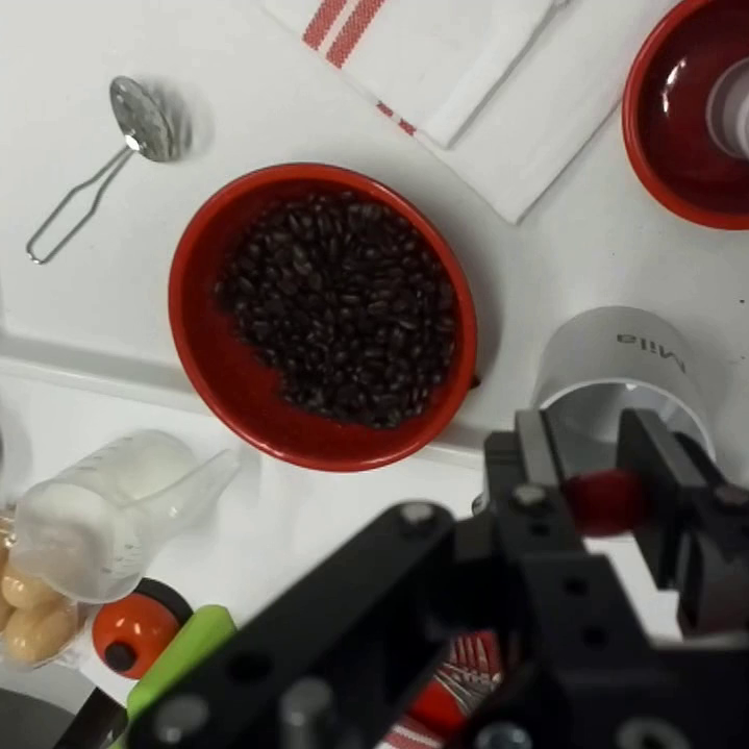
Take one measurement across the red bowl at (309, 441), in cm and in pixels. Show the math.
Physical span ≈ 16.1 cm
Edge pixels: (206, 201), (438, 433)
Apparent span = sqrt((438 - 206)^2 + (433 - 201)^2) = 328 px
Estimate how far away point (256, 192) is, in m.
0.372
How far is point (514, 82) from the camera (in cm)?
36.5
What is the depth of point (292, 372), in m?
0.435
